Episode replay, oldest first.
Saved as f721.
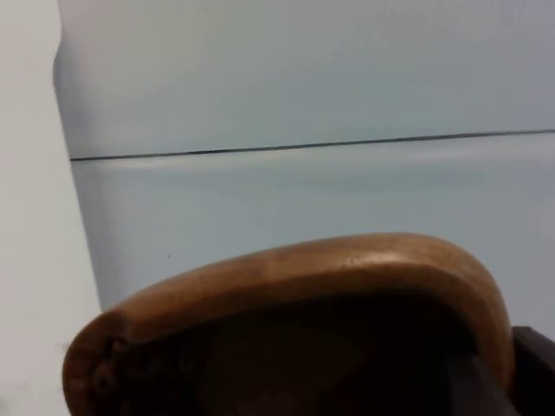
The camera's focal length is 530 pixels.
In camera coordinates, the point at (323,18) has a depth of 0.44 m.
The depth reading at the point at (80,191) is 0.58 m.
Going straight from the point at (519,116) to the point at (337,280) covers 0.38 m.
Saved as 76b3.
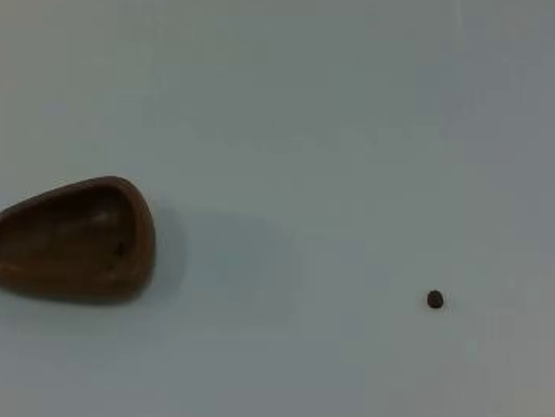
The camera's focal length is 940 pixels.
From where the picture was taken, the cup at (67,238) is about 0.50 m away.
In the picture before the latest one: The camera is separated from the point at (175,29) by 0.49 m.
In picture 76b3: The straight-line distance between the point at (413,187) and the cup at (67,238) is 0.19 m.
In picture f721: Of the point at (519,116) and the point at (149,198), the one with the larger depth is the point at (149,198).
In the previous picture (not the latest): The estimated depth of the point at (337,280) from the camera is 0.09 m.
